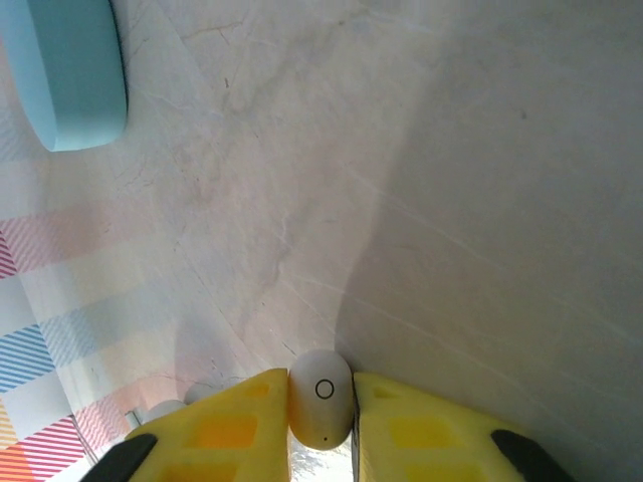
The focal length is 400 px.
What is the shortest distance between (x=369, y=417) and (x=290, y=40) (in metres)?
0.071

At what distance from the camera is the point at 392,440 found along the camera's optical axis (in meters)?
0.062

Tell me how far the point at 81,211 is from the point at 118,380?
0.142 metres

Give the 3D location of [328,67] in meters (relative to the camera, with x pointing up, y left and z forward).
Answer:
(0.032, -0.002, 0.072)

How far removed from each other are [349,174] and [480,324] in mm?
36

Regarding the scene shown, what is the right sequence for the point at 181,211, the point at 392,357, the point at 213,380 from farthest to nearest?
the point at 213,380
the point at 181,211
the point at 392,357

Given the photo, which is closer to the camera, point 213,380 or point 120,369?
point 213,380

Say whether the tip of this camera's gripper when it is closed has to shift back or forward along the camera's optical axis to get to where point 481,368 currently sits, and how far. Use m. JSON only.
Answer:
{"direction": "back", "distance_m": 0.025}

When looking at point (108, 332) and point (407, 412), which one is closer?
point (407, 412)

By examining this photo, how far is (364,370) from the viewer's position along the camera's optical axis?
90 mm

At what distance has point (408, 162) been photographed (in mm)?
66

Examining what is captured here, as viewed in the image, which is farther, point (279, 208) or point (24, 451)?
point (24, 451)

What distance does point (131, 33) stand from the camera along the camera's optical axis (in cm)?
12.0

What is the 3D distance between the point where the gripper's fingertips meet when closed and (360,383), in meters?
0.015

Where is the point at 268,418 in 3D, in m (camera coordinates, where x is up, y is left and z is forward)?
(-0.030, 0.008, 0.068)

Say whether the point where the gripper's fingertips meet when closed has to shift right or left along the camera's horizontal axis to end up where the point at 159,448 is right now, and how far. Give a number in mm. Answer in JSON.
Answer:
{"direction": "left", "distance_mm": 26}

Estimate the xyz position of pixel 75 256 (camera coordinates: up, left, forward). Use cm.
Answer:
(-1.0, 16.5, 26.9)

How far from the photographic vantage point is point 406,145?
65 millimetres

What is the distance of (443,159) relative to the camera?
6.1 centimetres

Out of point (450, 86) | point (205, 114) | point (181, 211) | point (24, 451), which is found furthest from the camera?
point (24, 451)

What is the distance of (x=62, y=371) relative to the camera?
0.551 metres

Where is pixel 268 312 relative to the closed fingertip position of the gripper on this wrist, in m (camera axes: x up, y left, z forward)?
(0.015, 0.015, 0.019)

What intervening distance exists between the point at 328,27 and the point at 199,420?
7.2 centimetres

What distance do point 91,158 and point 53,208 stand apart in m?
0.121

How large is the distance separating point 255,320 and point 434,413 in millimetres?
63

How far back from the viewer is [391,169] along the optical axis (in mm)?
69

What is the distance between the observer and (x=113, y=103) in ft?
0.424
